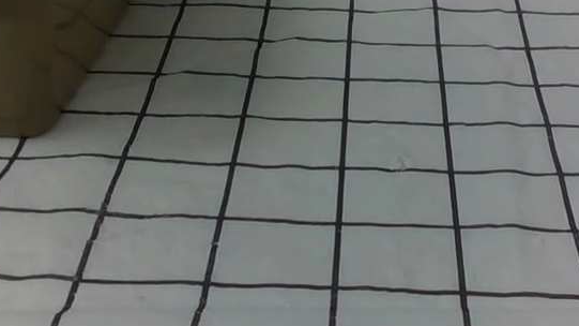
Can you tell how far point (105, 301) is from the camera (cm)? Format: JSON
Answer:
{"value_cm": 35.9}
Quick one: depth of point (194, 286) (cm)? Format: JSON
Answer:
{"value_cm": 36.5}
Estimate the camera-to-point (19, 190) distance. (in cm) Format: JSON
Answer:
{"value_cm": 41.8}
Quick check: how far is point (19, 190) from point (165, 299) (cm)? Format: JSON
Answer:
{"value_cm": 9.8}
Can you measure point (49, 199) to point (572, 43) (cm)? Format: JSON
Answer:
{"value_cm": 29.3}
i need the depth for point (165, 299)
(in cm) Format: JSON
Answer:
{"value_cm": 35.9}
